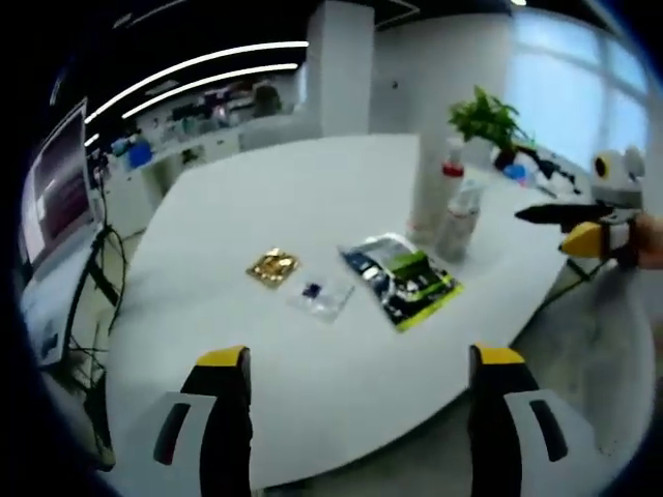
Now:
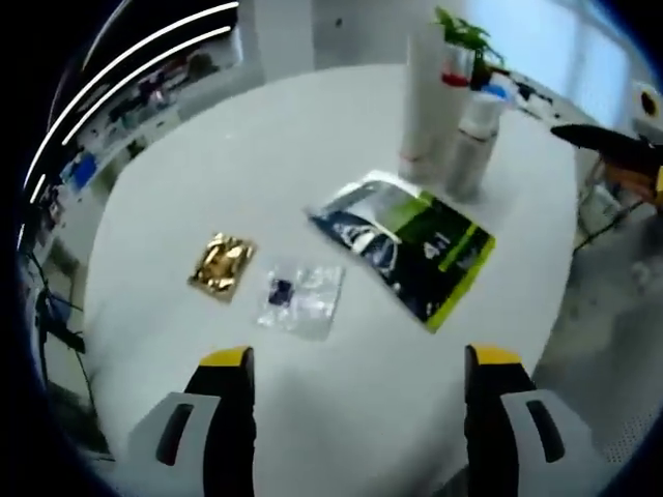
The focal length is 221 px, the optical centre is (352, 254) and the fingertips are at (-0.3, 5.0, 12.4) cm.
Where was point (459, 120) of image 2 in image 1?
[448, 202]
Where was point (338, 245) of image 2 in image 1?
[354, 272]
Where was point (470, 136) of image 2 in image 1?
[453, 214]
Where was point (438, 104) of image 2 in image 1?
[438, 189]
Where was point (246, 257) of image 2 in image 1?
[292, 267]
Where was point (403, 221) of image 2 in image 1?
[399, 265]
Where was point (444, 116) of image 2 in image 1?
[442, 198]
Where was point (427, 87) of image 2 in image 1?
[429, 177]
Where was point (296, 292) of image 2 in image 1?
[320, 292]
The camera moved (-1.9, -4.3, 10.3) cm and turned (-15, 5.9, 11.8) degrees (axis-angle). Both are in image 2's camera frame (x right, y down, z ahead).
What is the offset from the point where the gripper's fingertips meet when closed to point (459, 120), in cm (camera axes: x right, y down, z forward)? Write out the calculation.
Match in image 1: (448, 202)
Lens distortion: too large to triangulate
Estimated depth ≈ 19.3 cm
Right of the camera ≈ 12.0 cm
Down from the camera ≈ -15.1 cm
Offset = (right, down, depth) − fingertips = (12.0, -15.1, 19.3) − (-0.3, 5.0, 12.4) = (12.3, -20.1, 6.9) cm
Between the fingers? no
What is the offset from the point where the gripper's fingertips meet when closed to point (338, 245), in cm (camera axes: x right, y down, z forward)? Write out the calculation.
Match in image 1: (354, 272)
Lens distortion: small
Without the rotation = (354, 272) rotated by (15, -5.9, -11.8) degrees = (329, 216)
Shift in y = 216 − 245 = -29 px
Pixels from centre = 216 − 254 = -38 px
Depth = (focal length × move down − pixels from centre × move ahead) ÷ shift = (221 × (-4.3) − (-38) × 10.3) ÷ (-29) = (-950.3 − (-391.4)) ÷ (-29) = -558.9 ÷ (-29) = 19.3 cm
Right of the camera = (x − centre x) × depth ÷ focal length = (338 − 352) × 19.3 ÷ 221 = -1.2 cm
Down from the camera = (y − centre y) × depth ÷ focal length = (245 − 254) × 19.3 ÷ 221 = -0.8 cm
Offset = (right, down, depth) − fingertips = (-1.2, -0.8, 19.3) − (-0.3, 5.0, 12.4) = (-0.9, -5.8, 6.9) cm
Between the fingers? no
